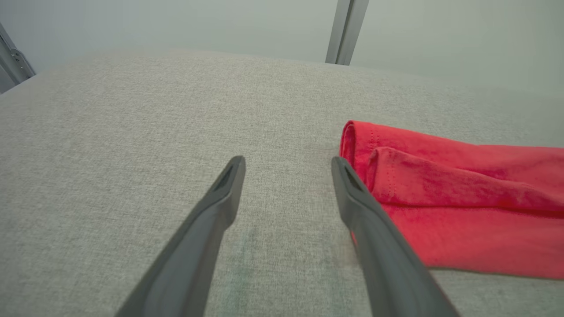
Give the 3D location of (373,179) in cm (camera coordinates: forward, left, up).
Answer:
(15.0, -6.4, -2.0)

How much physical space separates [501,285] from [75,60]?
53.4 cm

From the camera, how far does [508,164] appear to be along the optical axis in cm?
16.9

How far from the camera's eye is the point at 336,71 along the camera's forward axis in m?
0.332

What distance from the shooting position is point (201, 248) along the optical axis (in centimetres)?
6.4

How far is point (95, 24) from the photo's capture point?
0.583 m

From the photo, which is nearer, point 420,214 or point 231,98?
point 420,214

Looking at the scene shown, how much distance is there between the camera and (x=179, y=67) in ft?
0.974

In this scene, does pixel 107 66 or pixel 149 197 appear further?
pixel 107 66

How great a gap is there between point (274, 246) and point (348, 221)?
71 millimetres

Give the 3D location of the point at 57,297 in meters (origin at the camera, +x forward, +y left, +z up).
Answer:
(0.109, 0.125, -0.082)

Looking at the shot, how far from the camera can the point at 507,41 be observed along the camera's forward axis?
586 millimetres

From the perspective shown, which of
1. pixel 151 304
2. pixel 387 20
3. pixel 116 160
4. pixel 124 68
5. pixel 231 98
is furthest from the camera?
pixel 387 20

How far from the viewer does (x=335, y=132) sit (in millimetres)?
214

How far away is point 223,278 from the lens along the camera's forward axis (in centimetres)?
12.3

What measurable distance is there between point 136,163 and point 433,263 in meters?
0.226

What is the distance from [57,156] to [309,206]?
21.1 cm

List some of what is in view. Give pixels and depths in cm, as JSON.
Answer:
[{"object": "garment", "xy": [462, 211], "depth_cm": 15.0}, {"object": "bare counter", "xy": [110, 132], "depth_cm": 19.3}]
